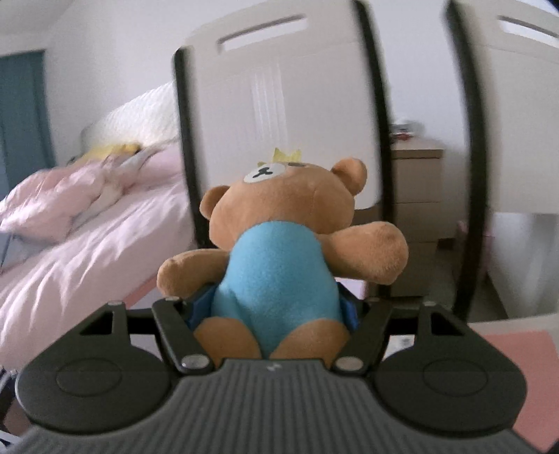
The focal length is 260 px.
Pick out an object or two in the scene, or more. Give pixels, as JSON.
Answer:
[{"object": "blue suit", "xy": [280, 251]}]

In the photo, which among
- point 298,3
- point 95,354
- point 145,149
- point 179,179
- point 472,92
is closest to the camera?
point 95,354

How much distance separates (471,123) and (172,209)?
54.7 cm

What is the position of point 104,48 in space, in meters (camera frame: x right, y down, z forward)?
(-1.308, -1.393, 1.359)

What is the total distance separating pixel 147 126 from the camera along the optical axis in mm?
1363

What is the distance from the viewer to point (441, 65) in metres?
0.803

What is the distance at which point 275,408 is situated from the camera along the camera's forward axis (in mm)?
42

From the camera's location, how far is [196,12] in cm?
106.4

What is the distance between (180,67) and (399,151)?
2.038 feet

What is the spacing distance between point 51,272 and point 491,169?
65.7cm

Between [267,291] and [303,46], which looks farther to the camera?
[303,46]

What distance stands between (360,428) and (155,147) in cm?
130.0

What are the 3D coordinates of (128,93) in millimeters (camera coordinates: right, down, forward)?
(-983, -909, 1429)

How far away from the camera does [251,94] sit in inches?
13.79

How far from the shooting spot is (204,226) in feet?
1.523

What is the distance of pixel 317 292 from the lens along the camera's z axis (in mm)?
105

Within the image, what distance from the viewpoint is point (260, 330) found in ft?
0.318

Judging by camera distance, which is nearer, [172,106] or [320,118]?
[320,118]
